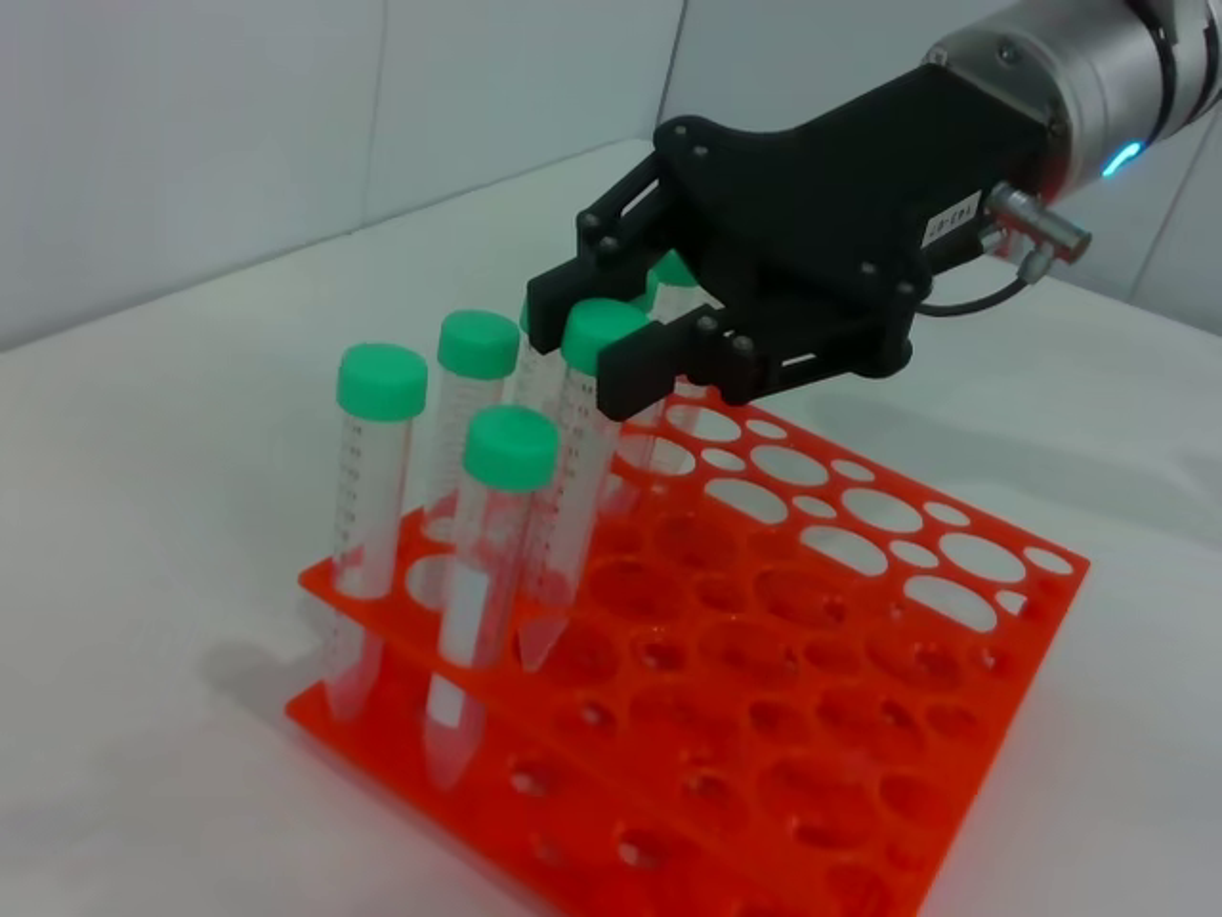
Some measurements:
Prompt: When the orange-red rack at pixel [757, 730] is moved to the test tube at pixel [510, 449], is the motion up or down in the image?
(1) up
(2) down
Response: (1)

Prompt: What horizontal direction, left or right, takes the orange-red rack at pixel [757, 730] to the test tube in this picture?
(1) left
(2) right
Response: (1)

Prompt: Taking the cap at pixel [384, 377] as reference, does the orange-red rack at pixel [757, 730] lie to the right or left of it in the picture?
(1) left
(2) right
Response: (2)

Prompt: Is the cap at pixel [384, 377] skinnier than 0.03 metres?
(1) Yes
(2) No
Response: (1)

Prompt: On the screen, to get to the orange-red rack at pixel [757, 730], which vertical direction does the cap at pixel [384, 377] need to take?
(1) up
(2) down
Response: (2)

